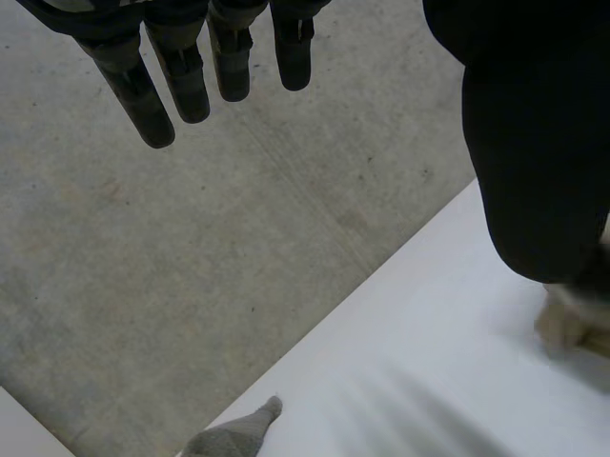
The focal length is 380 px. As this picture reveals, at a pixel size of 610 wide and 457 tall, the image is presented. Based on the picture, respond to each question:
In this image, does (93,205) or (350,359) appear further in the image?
(93,205)

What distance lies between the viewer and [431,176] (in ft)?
2.411

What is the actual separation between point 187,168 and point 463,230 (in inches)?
18.19

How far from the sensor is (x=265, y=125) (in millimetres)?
667

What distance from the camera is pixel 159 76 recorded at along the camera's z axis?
0.625 m

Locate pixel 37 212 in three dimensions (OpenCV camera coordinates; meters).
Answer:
(-0.427, -0.030, 0.590)

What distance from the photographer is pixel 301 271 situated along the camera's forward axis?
680 millimetres

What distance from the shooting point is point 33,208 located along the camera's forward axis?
588 millimetres

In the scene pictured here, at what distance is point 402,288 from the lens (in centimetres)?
55.4

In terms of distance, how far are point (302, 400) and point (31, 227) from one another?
497 mm

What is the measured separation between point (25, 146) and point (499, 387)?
0.713 meters

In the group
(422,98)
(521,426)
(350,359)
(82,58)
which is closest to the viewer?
(521,426)

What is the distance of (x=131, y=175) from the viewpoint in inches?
24.36

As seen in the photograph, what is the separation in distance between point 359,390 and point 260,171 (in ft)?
1.321

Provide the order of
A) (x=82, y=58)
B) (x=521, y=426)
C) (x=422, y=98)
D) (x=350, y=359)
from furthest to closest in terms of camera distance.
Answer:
(x=422, y=98) → (x=82, y=58) → (x=350, y=359) → (x=521, y=426)

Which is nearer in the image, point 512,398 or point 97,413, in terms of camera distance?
point 512,398

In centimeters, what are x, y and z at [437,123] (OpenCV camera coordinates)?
(25.9, -21.5, 73.8)

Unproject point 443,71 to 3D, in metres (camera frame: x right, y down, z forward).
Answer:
(0.274, -0.319, 0.741)

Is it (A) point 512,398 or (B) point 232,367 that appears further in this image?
(B) point 232,367

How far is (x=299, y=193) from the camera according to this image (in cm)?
68.0

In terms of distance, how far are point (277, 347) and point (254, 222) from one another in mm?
230

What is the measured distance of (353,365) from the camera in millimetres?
475

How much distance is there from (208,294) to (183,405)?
0.194 meters
